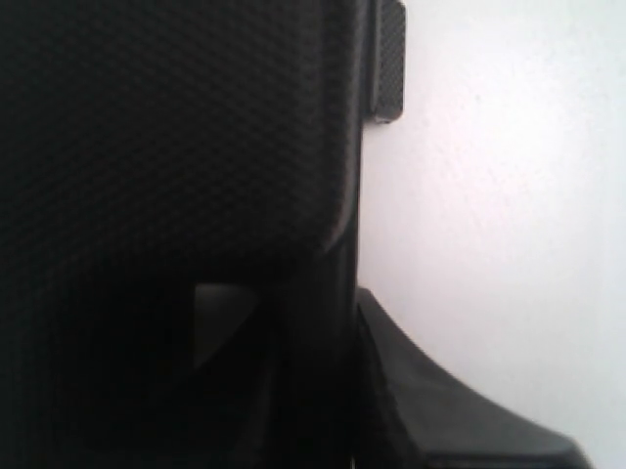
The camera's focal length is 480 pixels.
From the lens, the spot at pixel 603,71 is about 4.5 inches away.
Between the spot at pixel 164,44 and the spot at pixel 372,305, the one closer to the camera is the spot at pixel 164,44.
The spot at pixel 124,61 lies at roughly 2.7 inches from the camera.
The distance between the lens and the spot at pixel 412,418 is 2.5 inches.
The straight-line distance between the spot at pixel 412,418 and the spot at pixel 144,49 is 2.4 inches.
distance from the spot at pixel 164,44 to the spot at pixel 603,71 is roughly 4.0 inches
